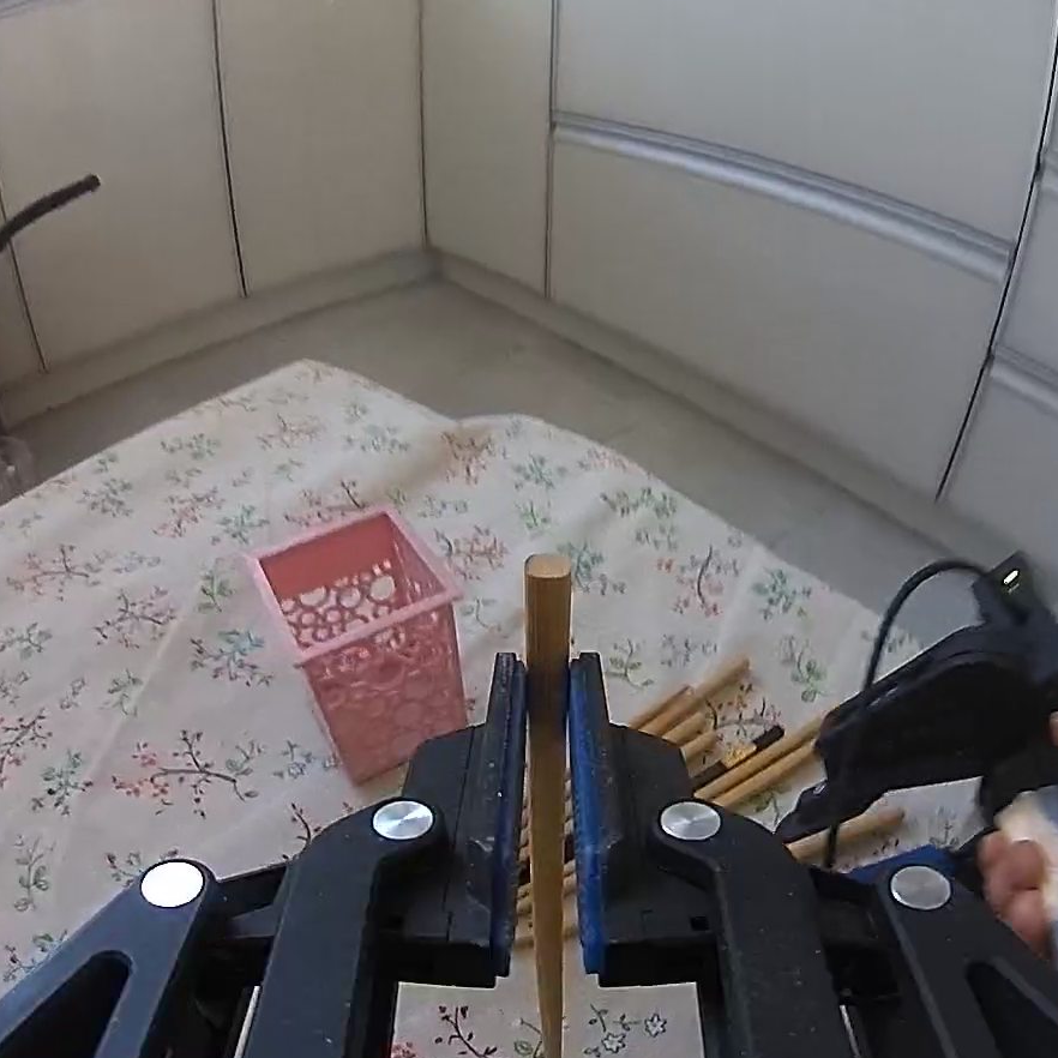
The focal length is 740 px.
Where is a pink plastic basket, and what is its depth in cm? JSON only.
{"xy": [361, 651], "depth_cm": 29.0}
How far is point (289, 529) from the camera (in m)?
0.471
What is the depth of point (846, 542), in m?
0.888
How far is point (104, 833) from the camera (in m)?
0.294
